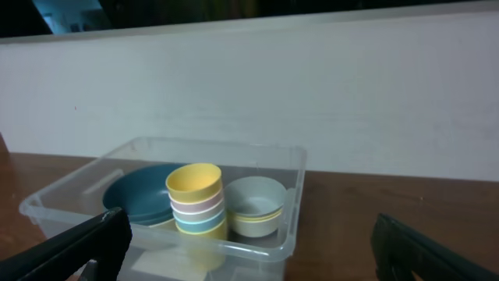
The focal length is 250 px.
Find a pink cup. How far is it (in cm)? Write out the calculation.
Pixel: (195, 207)
Opposite edges: (172, 205), (222, 198)
Size in pixels = √((222 - 172)² + (205 - 198)²) = 50 px
Actual size ≈ 6.5 cm
Depth = focal length · actual size / size in pixels = 250 · 6.5 / 50 = 32.5 cm
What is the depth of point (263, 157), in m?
0.507
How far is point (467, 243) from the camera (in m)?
0.412
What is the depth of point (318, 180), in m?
0.618
